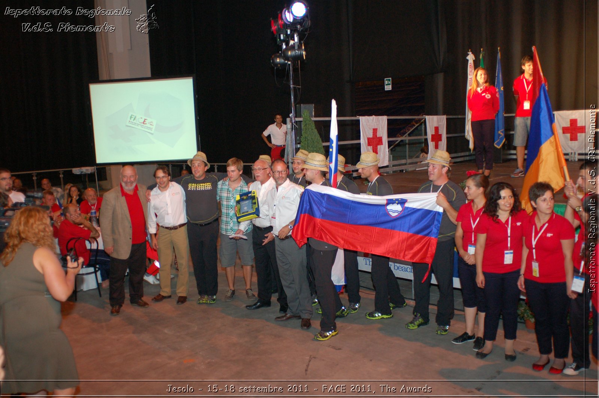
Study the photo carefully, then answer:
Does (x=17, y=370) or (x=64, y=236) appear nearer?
(x=17, y=370)

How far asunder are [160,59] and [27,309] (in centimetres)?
1392

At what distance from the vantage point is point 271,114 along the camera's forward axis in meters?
14.2

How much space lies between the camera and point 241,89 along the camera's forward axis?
14.8 m

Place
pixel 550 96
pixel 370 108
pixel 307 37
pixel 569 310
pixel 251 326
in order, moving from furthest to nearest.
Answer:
pixel 370 108 > pixel 307 37 > pixel 550 96 > pixel 251 326 > pixel 569 310

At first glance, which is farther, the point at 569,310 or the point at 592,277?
the point at 569,310

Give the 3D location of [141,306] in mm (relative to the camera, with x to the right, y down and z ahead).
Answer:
(-2042, 1385, 6035)

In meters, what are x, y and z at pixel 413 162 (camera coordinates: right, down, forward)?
(2.85, -0.91, 11.63)

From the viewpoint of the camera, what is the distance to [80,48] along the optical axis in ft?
46.7

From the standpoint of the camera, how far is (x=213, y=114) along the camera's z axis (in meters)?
15.6

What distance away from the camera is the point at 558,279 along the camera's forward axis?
3750 mm

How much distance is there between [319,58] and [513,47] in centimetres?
501

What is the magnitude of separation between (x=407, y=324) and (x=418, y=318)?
0.45 feet

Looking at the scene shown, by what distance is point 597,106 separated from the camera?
10391 millimetres

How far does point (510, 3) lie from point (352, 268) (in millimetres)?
9093

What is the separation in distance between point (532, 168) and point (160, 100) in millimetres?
6499

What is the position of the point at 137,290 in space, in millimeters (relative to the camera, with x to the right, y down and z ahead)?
(-2114, 1193, 6117)

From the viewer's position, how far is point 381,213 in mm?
4941

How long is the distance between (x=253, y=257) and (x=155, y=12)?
12.0 m

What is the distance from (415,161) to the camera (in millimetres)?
11156

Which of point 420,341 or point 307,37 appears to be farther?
point 307,37

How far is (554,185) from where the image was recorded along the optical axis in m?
4.68

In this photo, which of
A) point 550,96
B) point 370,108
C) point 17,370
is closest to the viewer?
point 17,370
